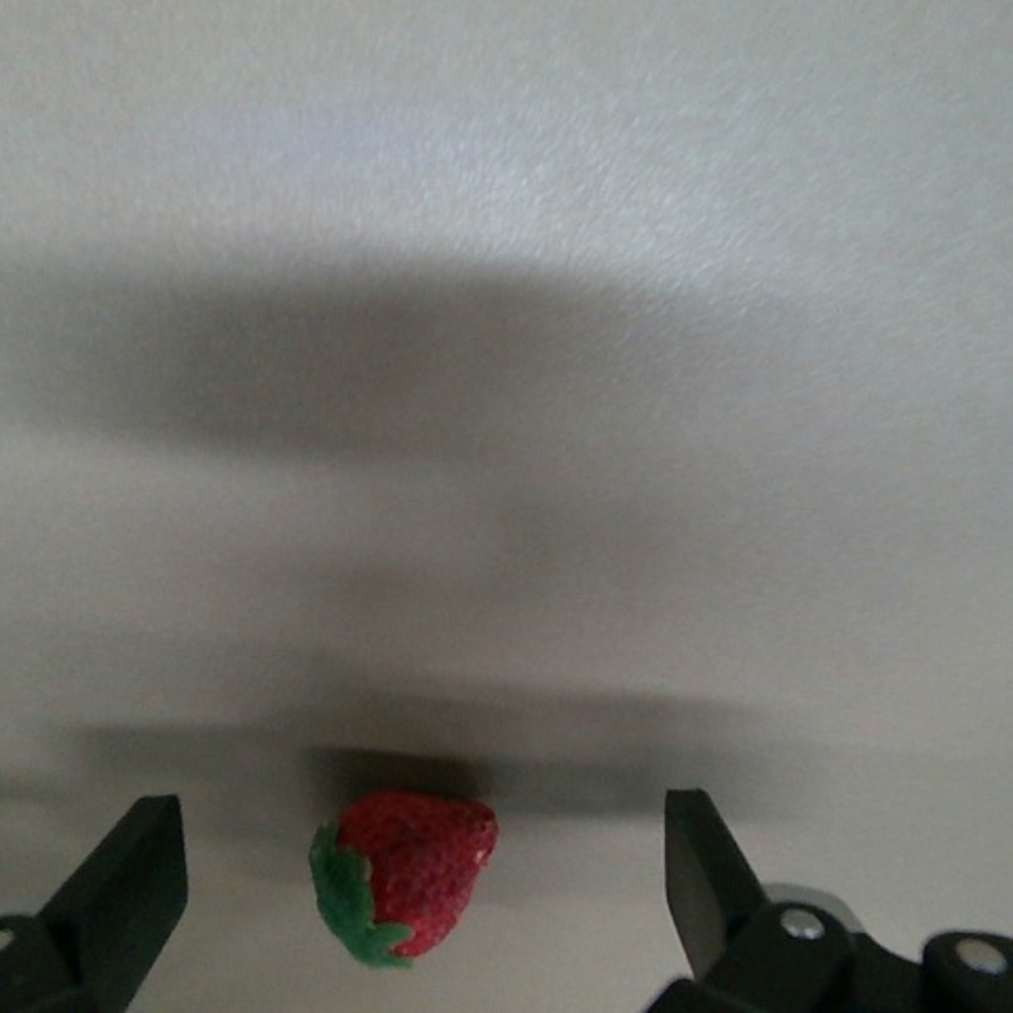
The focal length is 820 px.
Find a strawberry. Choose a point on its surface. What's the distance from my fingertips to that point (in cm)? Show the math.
Where the fingertips would meet: at (426, 807), depth ≈ 16.4 cm
Strawberry: at (397, 866), depth ≈ 15.6 cm
Forward = object depth - fingertip depth = 15.6 - 16.4 = -0.8 cm
Right of the fingertips ≈ -0.5 cm
Down from the fingertips ≈ 0.9 cm
Straight-line distance = √(forward² + right² + down²) = √((-0.8)² + (-0.5)² + 0.9²) = 1.3 cm
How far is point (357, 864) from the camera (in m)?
0.16
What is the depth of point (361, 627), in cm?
16.1
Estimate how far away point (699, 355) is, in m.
0.15
